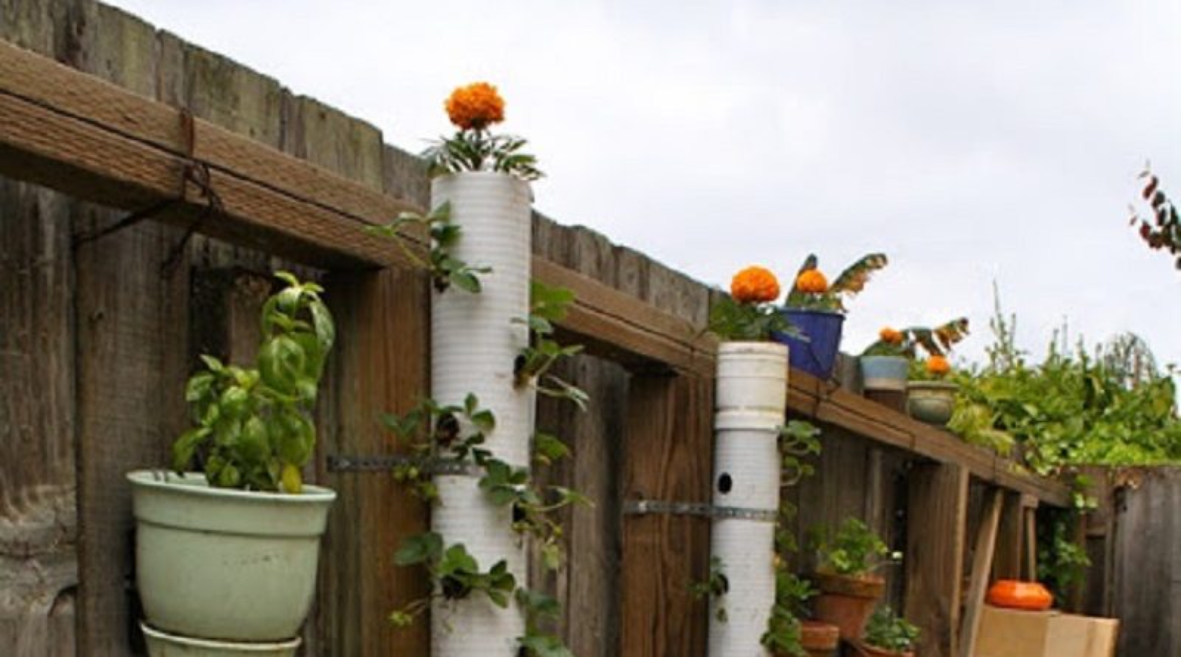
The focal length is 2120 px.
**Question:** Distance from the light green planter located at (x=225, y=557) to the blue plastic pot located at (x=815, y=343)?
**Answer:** 6 feet

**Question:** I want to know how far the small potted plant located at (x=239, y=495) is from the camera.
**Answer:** 8 feet

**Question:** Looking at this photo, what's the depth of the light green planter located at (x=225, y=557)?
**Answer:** 8 feet

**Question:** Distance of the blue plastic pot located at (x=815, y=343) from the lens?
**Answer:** 13 feet

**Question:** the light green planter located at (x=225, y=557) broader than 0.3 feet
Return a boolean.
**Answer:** true

